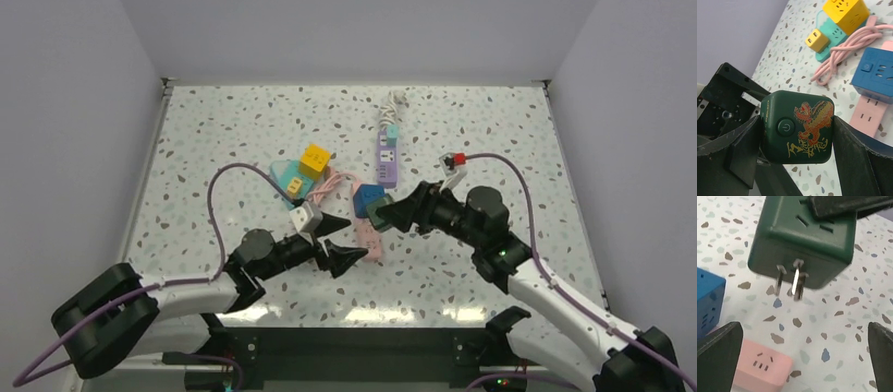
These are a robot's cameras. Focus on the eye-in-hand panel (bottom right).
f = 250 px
Q1. Please verify whether the lens is less than 9 inches from the surface at (x=797, y=281). Answer yes or no.
A1. Yes

Q2. In terms of distance from the camera, by what margin does the surface at (x=825, y=295) exceed the surface at (x=849, y=208)? In inches, please. Roughly is fine. Tell me briefly.
A2. Around 10 inches, I think.

Q3. How far is the surface at (x=741, y=212) from me, looking through this camera? In inches, please. Roughly is fine. Tell me briefly.
A3. 20 inches.

Q4. Depth estimate for the surface at (x=770, y=248), please. In inches, please. Roughly is fine. Tell me briefly.
A4. Roughly 5 inches.

Q5. I'd like the distance from the camera to the surface at (x=721, y=341). In inches, please. Roughly is fine. Tell me briefly.
A5. 5 inches.

Q6. depth from camera for the surface at (x=812, y=278)
In inches, please. Roughly is fine. Tell me briefly.
A6. Approximately 6 inches.

